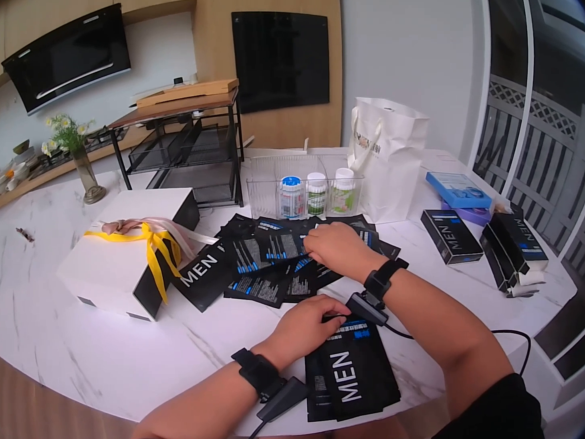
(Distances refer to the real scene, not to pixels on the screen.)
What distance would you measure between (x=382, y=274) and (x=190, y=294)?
31.6 cm

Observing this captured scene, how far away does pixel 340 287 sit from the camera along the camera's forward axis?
1.373 feet

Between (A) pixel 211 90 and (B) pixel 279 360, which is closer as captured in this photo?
(B) pixel 279 360

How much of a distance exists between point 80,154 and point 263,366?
837 millimetres

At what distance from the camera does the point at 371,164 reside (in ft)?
1.686

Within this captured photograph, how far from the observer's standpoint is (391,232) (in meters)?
0.534

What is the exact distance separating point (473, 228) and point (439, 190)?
0.571 ft

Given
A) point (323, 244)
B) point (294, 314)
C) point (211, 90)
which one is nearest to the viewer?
point (294, 314)

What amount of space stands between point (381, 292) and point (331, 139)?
1.276 metres

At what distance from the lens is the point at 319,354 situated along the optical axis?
1.014 ft

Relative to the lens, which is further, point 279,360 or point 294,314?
point 294,314

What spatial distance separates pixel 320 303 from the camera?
1.072 ft

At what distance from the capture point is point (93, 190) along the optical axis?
644mm

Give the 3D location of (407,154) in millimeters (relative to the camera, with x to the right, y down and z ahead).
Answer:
(244, -135, 466)

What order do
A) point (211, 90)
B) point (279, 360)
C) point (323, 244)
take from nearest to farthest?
point (279, 360), point (323, 244), point (211, 90)

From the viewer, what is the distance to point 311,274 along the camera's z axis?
0.436 meters

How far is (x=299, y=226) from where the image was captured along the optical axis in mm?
533

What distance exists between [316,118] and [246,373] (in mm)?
1543

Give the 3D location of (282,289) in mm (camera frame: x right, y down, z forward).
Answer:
(-16, 118, 406)

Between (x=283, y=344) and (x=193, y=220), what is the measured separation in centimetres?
37.0

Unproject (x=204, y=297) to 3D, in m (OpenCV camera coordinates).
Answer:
(-0.149, 0.134, 0.390)

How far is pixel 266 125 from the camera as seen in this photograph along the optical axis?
1.479 metres
